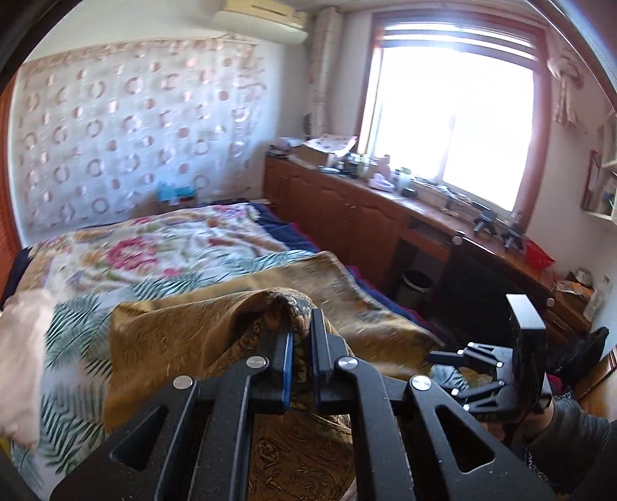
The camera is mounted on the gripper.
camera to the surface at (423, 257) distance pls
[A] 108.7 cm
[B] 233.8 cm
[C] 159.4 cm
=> [C] 159.4 cm
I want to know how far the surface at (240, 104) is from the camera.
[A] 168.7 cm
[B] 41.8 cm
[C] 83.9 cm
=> [A] 168.7 cm
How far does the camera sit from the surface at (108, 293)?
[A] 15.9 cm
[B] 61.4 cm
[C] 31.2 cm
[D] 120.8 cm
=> [C] 31.2 cm
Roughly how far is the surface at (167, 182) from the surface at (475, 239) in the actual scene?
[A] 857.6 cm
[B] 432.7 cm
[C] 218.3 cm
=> [C] 218.3 cm
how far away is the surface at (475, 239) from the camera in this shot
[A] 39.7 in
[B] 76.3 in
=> [A] 39.7 in
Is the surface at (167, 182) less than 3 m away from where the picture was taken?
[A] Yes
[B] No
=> [A] Yes
